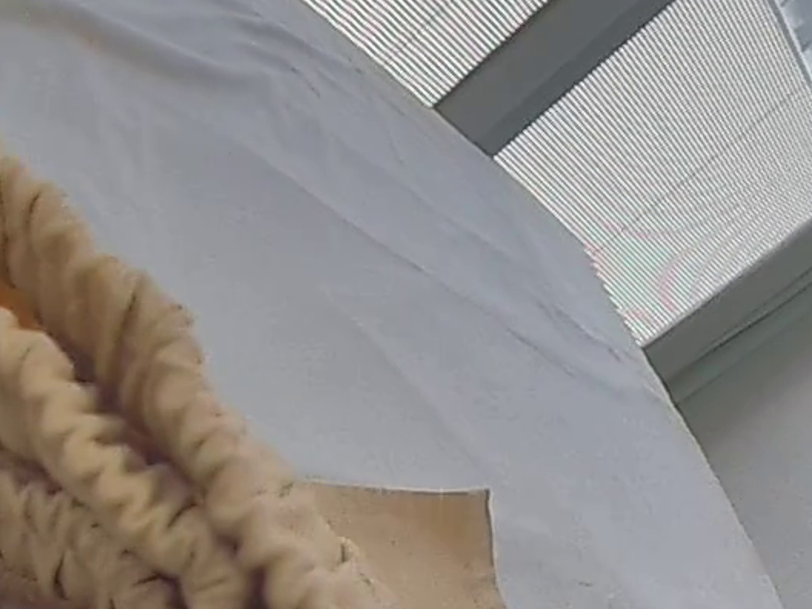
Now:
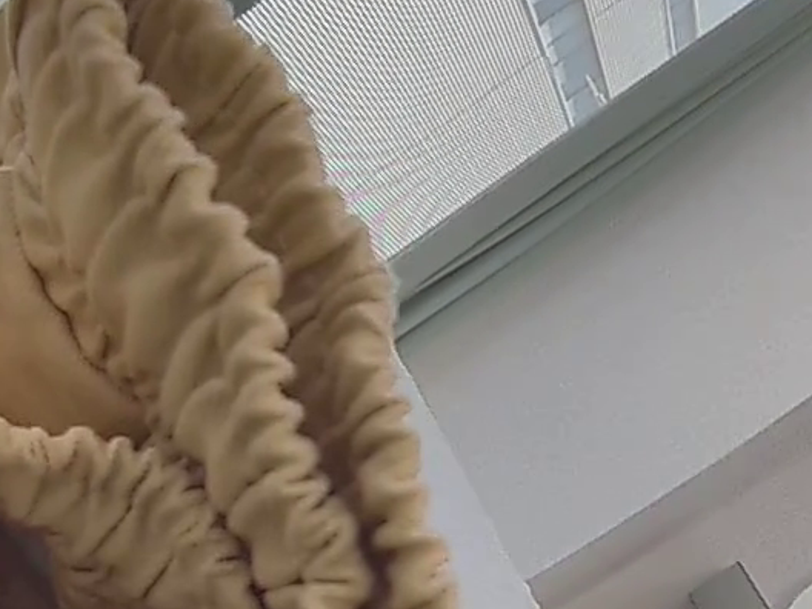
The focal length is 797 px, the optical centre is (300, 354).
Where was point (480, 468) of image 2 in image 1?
[762, 519]
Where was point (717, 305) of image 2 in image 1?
out of view
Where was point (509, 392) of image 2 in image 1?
[793, 447]
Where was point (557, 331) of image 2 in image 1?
out of view
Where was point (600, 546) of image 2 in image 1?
out of view
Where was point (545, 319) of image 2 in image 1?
out of view
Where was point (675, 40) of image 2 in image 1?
out of view
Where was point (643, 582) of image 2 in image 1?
out of view
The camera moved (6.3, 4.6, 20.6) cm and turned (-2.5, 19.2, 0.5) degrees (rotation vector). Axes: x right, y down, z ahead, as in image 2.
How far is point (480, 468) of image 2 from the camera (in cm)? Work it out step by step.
Match in image 1: (762, 519)
Lens distortion: too large to triangulate
Depth ~ 197.8 cm
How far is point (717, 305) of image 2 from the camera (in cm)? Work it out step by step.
Match in image 1: out of view, so can't triangulate
Depth ~ 183.0 cm
